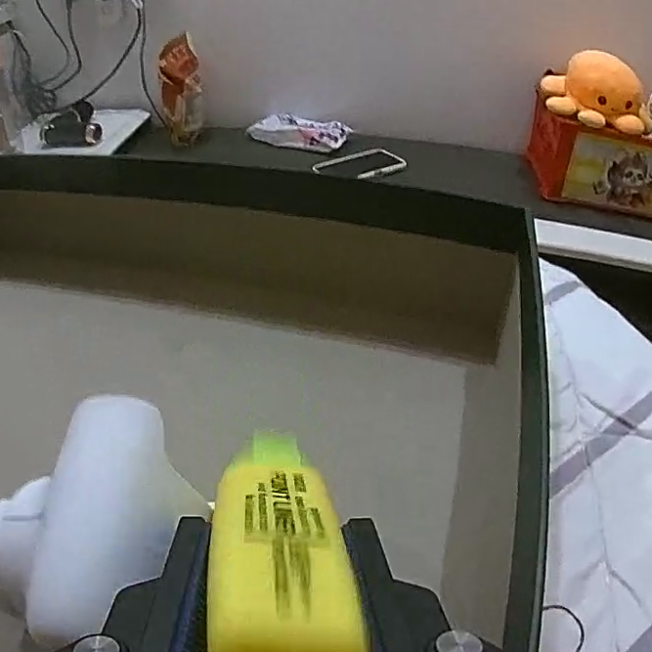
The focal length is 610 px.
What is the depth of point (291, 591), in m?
0.087
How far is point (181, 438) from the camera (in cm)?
19.6
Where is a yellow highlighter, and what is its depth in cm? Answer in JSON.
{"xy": [285, 623], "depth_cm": 8.1}
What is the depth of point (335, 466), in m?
0.186
